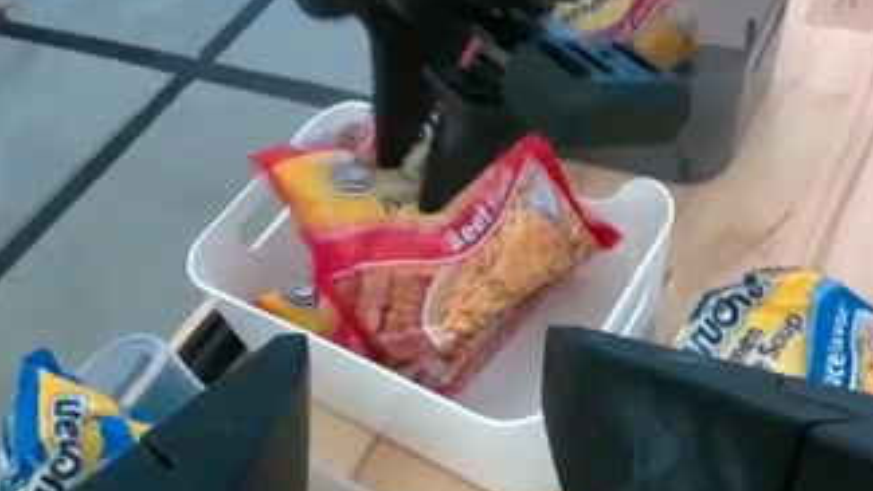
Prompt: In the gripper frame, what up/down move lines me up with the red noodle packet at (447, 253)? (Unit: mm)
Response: 86 mm down

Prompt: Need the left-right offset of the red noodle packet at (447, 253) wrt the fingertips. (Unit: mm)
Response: 34 mm to the right

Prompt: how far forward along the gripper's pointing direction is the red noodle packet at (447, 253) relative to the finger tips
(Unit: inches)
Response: 9.9 in

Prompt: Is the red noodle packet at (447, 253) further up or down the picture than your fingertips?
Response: up

